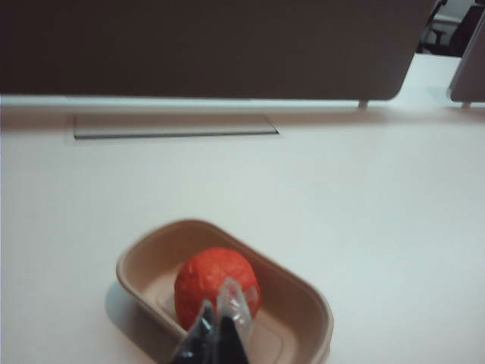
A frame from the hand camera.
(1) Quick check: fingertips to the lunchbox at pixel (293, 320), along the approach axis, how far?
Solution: 15.0 centimeters
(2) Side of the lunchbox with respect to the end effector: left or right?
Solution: right
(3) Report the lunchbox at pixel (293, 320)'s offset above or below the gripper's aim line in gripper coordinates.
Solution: 18.2 centimeters down
